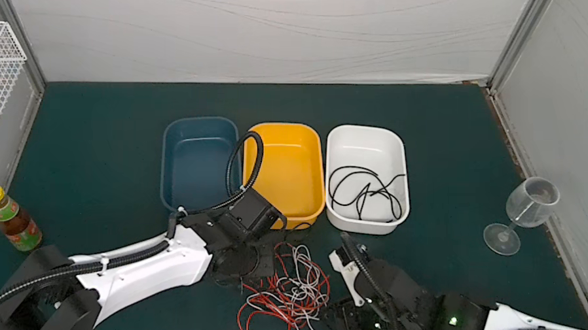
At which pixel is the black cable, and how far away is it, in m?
(389, 195), 1.018 m
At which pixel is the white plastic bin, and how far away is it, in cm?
(367, 192), 100.5 cm
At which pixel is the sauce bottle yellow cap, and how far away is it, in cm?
(23, 234), 88.7 cm
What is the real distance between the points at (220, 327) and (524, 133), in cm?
88.0
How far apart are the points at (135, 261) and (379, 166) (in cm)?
70.1
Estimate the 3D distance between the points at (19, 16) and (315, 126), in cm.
71.9
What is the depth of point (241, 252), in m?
0.665
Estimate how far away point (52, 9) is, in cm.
108.5
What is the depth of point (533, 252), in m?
0.947
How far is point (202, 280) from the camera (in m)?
0.612
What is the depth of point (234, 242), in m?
0.633
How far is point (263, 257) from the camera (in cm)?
78.1
